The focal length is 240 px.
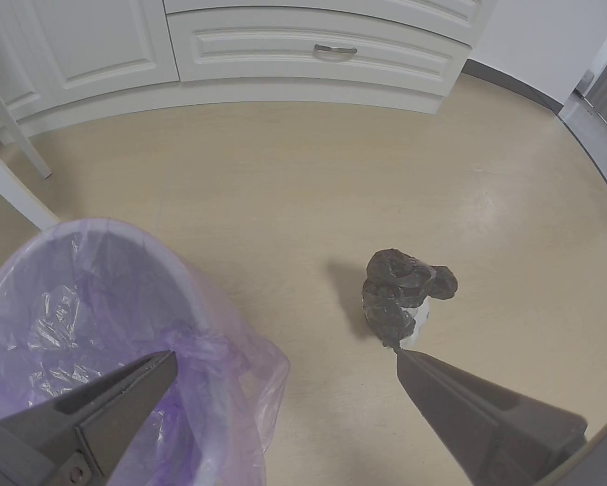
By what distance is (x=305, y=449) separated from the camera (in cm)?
28.0

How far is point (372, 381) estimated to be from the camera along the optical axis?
13.27 inches

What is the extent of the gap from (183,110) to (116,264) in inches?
23.99

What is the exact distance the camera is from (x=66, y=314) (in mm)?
149

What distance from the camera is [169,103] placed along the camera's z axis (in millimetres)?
565

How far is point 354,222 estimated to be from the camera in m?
0.465

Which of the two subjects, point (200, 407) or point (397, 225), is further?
point (397, 225)

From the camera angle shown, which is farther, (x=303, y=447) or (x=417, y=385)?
(x=303, y=447)

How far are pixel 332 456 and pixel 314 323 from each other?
204 millimetres

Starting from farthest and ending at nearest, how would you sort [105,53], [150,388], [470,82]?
[470,82]
[105,53]
[150,388]

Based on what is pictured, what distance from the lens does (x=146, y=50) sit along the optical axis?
0.406 m

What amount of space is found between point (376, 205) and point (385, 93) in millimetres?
405

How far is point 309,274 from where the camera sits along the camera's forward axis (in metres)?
0.404

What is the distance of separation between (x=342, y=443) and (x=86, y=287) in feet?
1.223

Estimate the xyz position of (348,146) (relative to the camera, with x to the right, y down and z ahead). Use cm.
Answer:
(11.4, -23.6, 56.9)

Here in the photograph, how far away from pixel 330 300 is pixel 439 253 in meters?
0.252

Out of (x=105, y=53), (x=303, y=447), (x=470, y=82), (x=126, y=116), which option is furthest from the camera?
(x=470, y=82)

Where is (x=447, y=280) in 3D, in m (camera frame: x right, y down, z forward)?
(0.159, 0.042, 0.246)

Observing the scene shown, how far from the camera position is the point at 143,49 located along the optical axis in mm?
401

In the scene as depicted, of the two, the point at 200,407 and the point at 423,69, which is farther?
the point at 423,69

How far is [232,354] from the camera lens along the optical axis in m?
0.121

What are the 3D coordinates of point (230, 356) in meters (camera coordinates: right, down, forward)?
(-0.038, 0.061, 0.119)

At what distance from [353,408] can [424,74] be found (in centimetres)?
81.6
